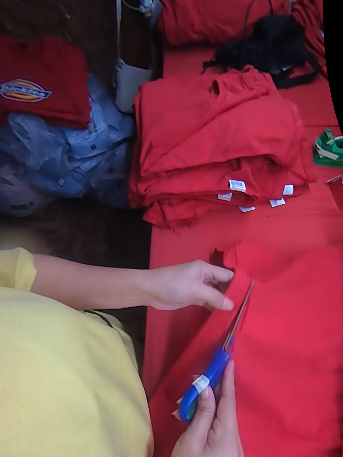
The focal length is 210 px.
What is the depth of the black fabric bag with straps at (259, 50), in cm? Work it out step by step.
Opposite edges: (203, 64), (320, 65)
True size ≈ 41.8 cm
Size in the image = sqrt((320 - 203)^2 + (65 - 64)^2) = 117 px
Depth = focal length * true size / size in the image = 210 * 41.8 / 117 = 75.0 cm
